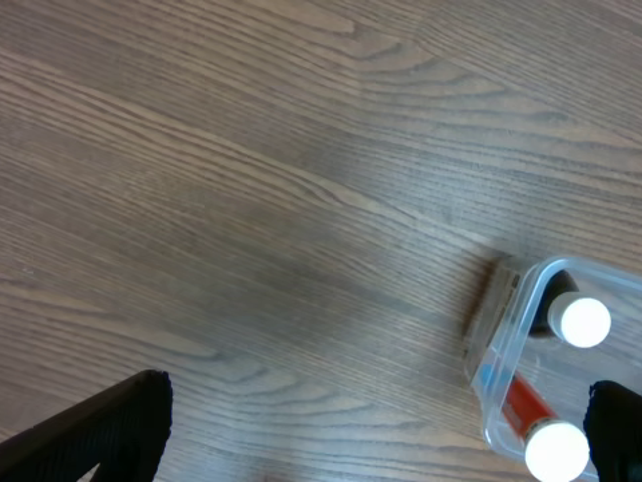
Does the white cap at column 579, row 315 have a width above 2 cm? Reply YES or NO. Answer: YES
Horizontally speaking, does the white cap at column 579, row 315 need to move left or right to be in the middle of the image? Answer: Left
